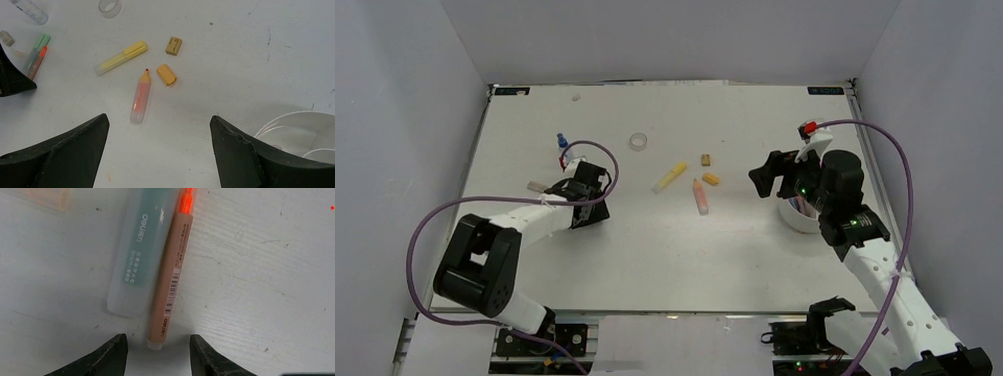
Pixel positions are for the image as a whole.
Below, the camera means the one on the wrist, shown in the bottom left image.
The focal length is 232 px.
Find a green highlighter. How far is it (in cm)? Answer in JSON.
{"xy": [138, 252], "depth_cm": 12.5}
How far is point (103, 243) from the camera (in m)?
0.13
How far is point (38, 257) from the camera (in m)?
0.13
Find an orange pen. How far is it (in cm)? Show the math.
Position in the image: (172, 275)
Endpoints: (162, 256), (183, 261)
Size in the image = √((183 − 162)² + (261 − 256)²) = 22 px
True size ≈ 1.2 cm
Depth = focal length × true size / size in the image = 232 × 1.2 / 22 = 12.7 cm
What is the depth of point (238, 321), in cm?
15.1
